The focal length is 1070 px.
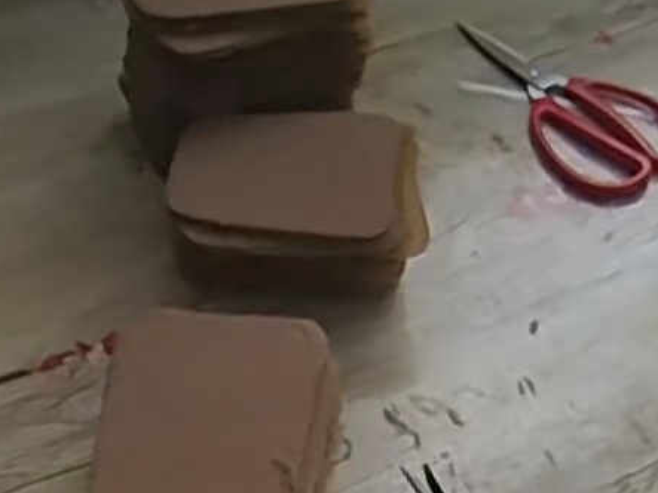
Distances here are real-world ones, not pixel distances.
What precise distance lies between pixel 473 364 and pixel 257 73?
0.20 meters

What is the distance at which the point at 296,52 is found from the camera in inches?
23.97

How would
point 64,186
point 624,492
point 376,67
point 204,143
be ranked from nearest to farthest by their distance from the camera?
point 624,492
point 204,143
point 64,186
point 376,67

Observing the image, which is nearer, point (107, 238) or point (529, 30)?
point (107, 238)

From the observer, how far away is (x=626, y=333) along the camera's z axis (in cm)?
59.5

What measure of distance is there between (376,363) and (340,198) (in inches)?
3.69

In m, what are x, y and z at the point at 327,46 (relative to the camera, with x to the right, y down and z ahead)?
(-0.001, -0.114, 0.618)

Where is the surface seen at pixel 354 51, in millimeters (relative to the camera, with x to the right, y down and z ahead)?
(15, -114, 631)

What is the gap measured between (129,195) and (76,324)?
10.1 centimetres

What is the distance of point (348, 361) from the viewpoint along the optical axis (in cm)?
58.5

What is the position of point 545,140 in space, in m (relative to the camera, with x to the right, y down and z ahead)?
(0.145, -0.071, 0.709)

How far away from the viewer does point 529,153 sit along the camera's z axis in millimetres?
701

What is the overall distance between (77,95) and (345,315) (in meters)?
0.27

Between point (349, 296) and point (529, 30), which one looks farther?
point (529, 30)

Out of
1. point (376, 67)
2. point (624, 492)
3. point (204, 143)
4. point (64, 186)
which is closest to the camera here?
point (624, 492)

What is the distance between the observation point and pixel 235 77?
0.60 meters

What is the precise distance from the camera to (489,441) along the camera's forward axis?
1.793 ft

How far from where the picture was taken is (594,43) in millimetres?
784

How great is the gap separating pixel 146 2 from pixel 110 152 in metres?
0.14

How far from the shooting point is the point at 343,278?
612 millimetres

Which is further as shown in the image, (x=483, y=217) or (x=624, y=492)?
(x=483, y=217)

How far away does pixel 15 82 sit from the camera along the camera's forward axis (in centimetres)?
75.8

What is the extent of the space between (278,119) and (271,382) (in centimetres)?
19.3
